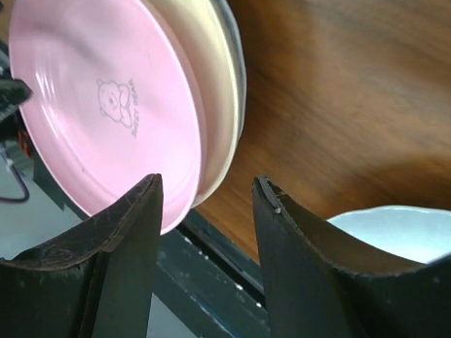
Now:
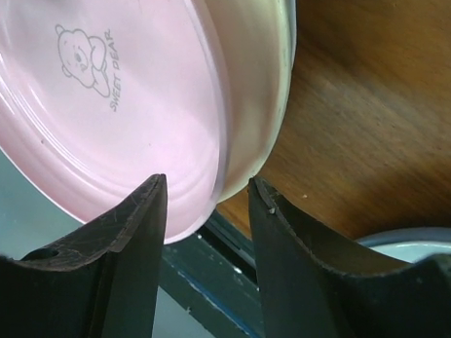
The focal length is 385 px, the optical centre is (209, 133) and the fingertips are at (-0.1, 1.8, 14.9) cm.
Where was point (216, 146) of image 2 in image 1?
[200, 151]
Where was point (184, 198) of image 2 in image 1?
[176, 202]
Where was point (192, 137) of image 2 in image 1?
[184, 151]
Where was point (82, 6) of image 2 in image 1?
[114, 65]
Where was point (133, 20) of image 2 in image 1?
[146, 71]
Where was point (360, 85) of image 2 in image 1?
[305, 109]
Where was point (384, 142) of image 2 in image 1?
[328, 152]
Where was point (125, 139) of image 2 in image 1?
[141, 158]
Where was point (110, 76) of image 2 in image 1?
[132, 111]
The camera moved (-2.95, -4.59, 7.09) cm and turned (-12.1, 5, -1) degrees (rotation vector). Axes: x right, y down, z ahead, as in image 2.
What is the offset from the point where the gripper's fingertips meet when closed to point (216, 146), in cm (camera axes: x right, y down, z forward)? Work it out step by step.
Same point in image 1: (200, 151)
Lens distortion: small
Without the rotation = (200, 151) rotated by (12.1, -5, 1) degrees = (166, 68)
Parallax in y = 68 − 146 = -78 px
Pixels from centre = 68 − 133 = -65 px
Depth = (focal length × move down − pixels from centre × move ahead) / parallax = (385 × (-4.59) − (-65) × 7.09) / (-78) = (-1767.15 − (-460.85)) / (-78) = -1306.3 / (-78) = 16.7 cm
Right of the camera = (x − centre x) × depth / focal length = (216 − 209) × 16.7 / 385 = 0.3 cm
Down from the camera = (y − centre y) × depth / focal length = (146 − 133) × 16.7 / 385 = 0.6 cm
From the fingertips = (right, down, depth) − fingertips = (0.3, 0.6, 16.7) − (-0.1, 1.8, 14.9) = (0.4, -1.2, 1.8) cm
Is that point where the fingertips would close? no
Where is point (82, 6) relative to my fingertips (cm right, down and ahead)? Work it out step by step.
Same point in image 1: (114, 65)
Lens distortion: small
Without the rotation = (114, 65) rotated by (12.1, -5, 1) degrees = (72, -29)
Parallax in y = -29 − 6 = -35 px
Pixels from centre = -29 − 133 = -162 px
Depth = (focal length × move down − pixels from centre × move ahead) / parallax = (385 × (-4.59) − (-162) × 7.09) / (-35) = (-1767.15 − (-1148.58)) / (-35) = -618.57 / (-35) = 17.7 cm
Right of the camera = (x − centre x) × depth / focal length = (82 − 209) × 17.7 / 385 = -5.8 cm
Down from the camera = (y − centre y) × depth / focal length = (6 − 133) × 17.7 / 385 = -5.8 cm
From the fingertips = (right, down, depth) − fingertips = (-5.8, -5.8, 17.7) − (-0.1, 1.8, 14.9) = (-5.7, -7.6, 2.8) cm
Is that point where the fingertips would close? no
